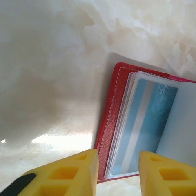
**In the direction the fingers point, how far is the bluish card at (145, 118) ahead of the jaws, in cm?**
Roughly 4.8 centimetres.

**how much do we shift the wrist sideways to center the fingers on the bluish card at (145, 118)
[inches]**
0.9 inches right.

